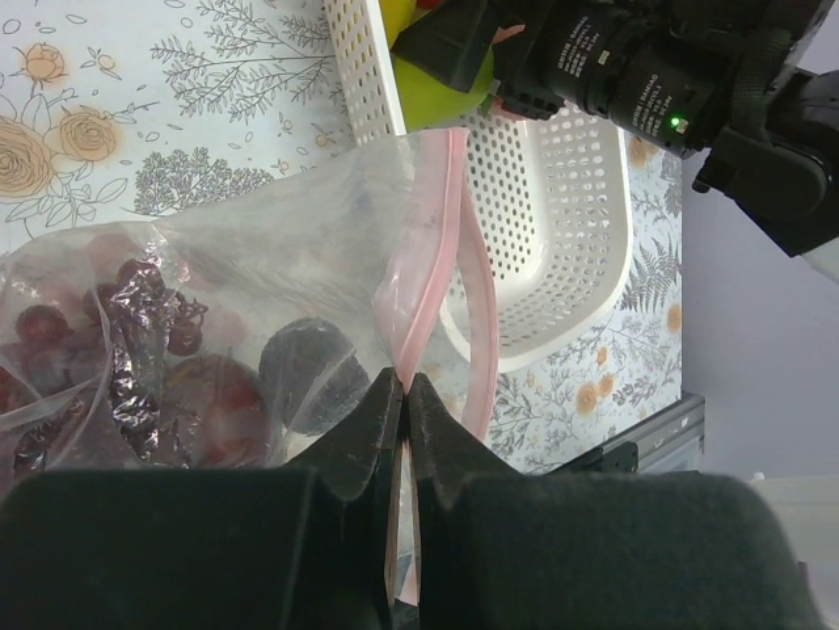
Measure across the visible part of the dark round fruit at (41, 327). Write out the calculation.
Physical span: about 2.3 cm
Edge pixels: (31, 306), (50, 345)
Apparent span = sqrt((50 - 31)^2 + (345 - 306)^2) = 43 px
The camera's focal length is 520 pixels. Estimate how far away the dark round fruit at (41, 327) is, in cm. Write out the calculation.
Depth = focal length * physical span / apparent span = 520 * 2.3 / 43 = 27.8 cm
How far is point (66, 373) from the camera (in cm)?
27.7
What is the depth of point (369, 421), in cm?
10.1
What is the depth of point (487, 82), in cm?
36.4
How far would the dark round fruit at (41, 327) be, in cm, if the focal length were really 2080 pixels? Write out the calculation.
Depth = focal length * physical span / apparent span = 2080 * 2.3 / 43 = 111.3 cm
